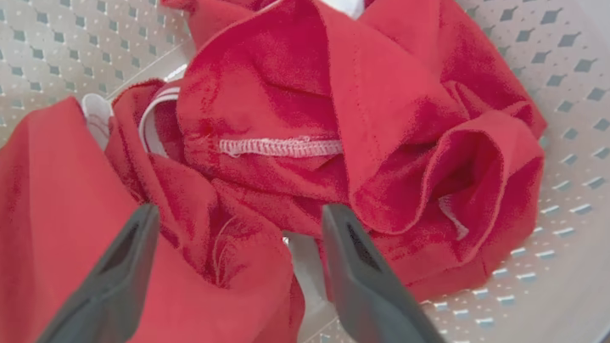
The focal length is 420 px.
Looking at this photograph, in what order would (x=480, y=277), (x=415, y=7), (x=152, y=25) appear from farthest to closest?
(x=152, y=25), (x=415, y=7), (x=480, y=277)

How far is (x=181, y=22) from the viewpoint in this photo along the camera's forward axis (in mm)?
245

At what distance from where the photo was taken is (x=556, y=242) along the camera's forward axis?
164 millimetres

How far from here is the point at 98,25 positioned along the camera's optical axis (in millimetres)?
208

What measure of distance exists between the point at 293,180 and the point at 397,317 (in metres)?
0.109

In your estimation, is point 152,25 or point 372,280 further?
point 152,25

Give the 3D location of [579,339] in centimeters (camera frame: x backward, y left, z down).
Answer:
(-12.4, -7.9, 4.9)

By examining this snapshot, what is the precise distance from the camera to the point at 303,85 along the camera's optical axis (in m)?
0.182

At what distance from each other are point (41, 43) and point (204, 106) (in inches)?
3.60

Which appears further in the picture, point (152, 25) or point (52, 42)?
point (152, 25)

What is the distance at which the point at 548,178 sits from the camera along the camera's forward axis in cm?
19.1

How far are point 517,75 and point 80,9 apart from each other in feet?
0.713

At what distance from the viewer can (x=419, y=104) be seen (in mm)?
180

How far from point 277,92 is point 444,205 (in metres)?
0.089

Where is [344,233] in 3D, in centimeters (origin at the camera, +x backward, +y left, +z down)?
(-10.0, -0.9, 1.5)

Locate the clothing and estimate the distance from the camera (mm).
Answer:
[290, 133], 181 mm

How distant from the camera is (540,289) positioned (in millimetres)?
151

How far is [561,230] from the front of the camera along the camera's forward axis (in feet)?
0.547
